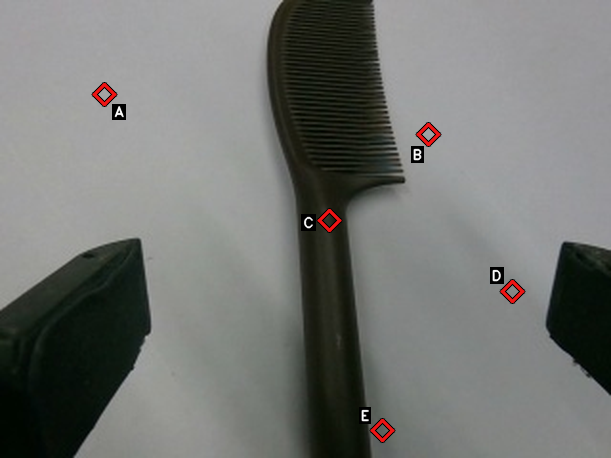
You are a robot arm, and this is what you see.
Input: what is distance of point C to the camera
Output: 0.15 metres
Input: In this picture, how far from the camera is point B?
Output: 0.18 metres
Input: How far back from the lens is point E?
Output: 0.14 metres
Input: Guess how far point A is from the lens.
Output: 0.18 metres
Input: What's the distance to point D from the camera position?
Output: 0.16 metres
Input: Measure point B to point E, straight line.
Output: 0.12 metres
